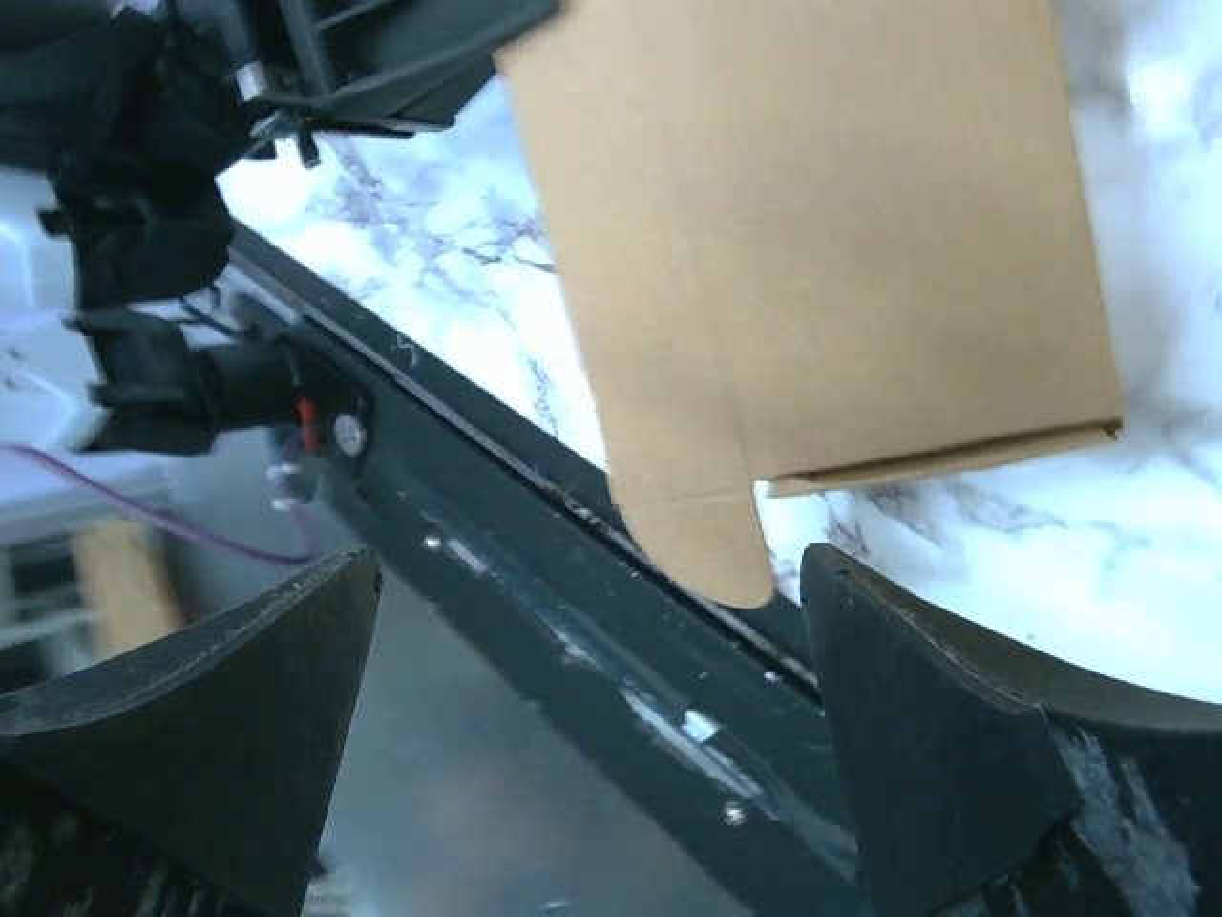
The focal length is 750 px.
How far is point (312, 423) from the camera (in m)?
0.539
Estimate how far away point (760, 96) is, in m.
0.199
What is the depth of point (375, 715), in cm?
58.8
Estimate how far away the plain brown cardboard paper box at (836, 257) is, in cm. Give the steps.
Physical size: about 13.9 cm
Endpoints: (575, 326), (1081, 193)
Apparent size = sqrt((1081 - 575)^2 + (326 - 193)^2) = 523 px
Distance from the camera = focal length * physical size / apparent size = 750 * 13.9 / 523 = 19.9 cm
